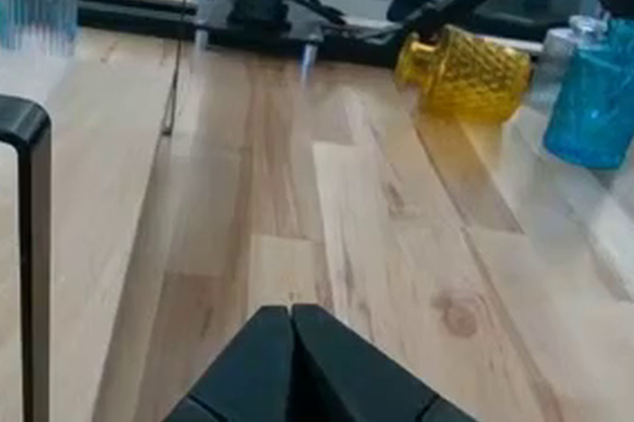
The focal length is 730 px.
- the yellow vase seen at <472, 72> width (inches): 3
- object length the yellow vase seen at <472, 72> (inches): 4
